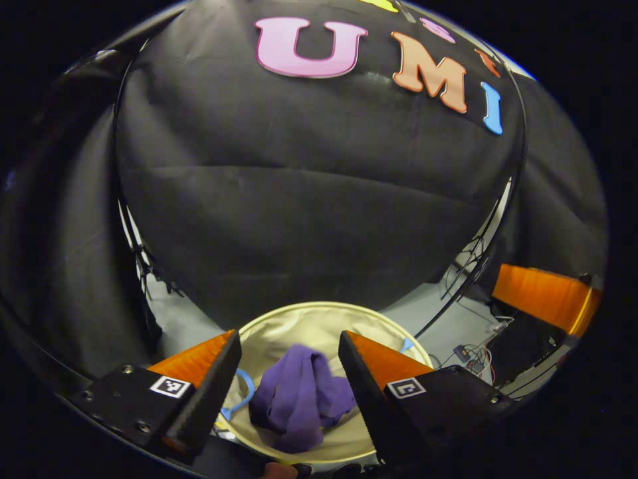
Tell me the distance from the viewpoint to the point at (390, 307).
Roughly 100.1 centimetres from the viewpoint.
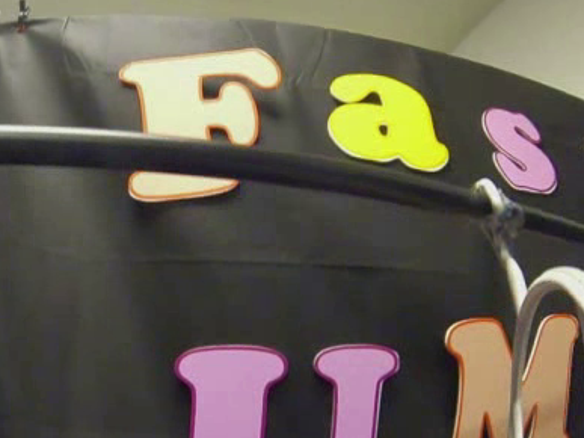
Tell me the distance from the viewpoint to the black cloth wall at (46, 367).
Roughly 49.8 centimetres from the viewpoint.
